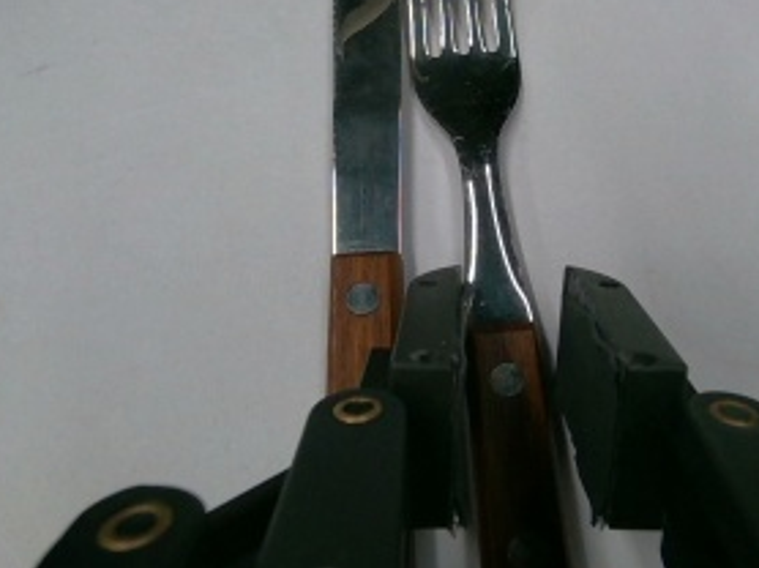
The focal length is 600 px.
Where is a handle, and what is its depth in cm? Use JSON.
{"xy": [522, 558], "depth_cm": 7.5}
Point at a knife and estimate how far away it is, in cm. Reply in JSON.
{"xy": [367, 271], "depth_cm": 9.4}
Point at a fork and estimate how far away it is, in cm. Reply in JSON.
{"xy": [462, 42], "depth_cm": 12.6}
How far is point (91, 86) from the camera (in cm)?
13.3
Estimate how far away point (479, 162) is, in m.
0.115
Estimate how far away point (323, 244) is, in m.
0.117
